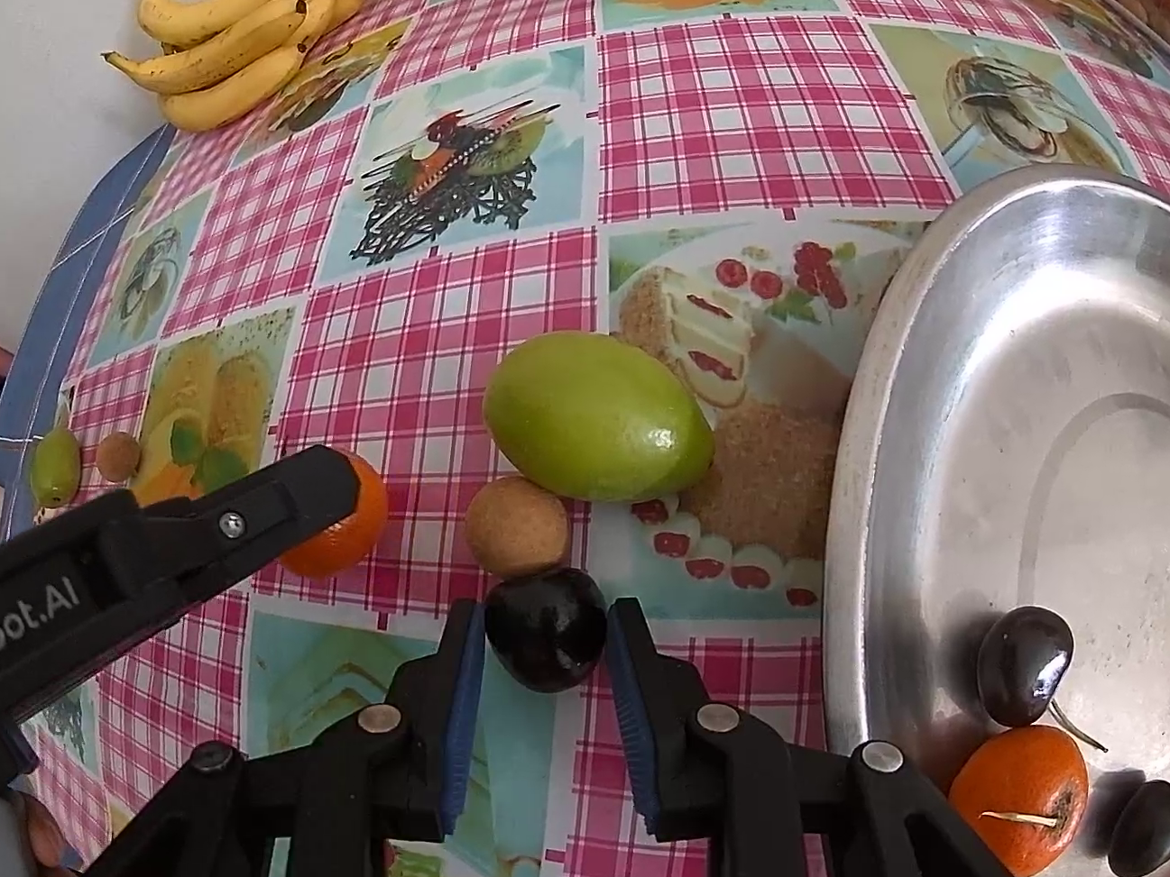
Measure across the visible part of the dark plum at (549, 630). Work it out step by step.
Actual size ≈ 2.9 cm
Edge pixels: (533, 572), (565, 689)
Size in pixels = √((565 − 533)² + (689 − 572)²) = 121 px
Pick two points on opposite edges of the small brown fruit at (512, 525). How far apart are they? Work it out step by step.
Actual size ≈ 2.6 cm
Edge pixels: (466, 540), (566, 509)
Size in pixels = √((566 − 466)² + (540 − 509)²) = 105 px
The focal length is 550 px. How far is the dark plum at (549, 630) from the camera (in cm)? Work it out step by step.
Distance from the camera = focal length × actual size ÷ size in pixels = 550 × 2.9 ÷ 121 = 13.2 cm
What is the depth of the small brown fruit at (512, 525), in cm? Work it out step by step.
Distance from the camera = focal length × actual size ÷ size in pixels = 550 × 2.6 ÷ 105 = 13.6 cm
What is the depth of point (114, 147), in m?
0.448
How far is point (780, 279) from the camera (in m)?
0.144
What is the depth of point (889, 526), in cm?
10.1
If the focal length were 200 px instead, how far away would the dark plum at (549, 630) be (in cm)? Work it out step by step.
Distance from the camera = focal length × actual size ÷ size in pixels = 200 × 2.9 ÷ 121 = 4.8 cm
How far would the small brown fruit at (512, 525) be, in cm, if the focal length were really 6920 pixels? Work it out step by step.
Distance from the camera = focal length × actual size ÷ size in pixels = 6920 × 2.6 ÷ 105 = 171.4 cm
